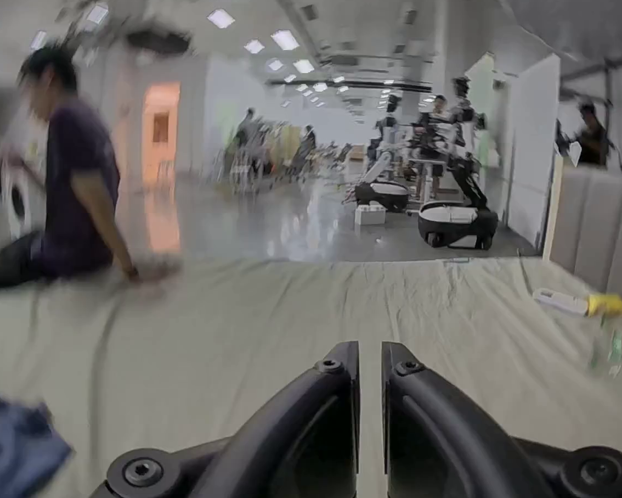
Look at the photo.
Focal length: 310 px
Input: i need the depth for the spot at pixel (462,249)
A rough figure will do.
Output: Roughly 235 cm
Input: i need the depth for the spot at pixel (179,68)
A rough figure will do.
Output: Roughly 615 cm
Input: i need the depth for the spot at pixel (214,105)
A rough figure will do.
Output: Roughly 632 cm
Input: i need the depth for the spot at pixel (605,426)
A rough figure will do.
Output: Roughly 24 cm
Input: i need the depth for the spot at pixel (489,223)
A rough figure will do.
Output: Roughly 231 cm
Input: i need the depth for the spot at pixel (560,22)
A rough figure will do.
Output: Roughly 63 cm
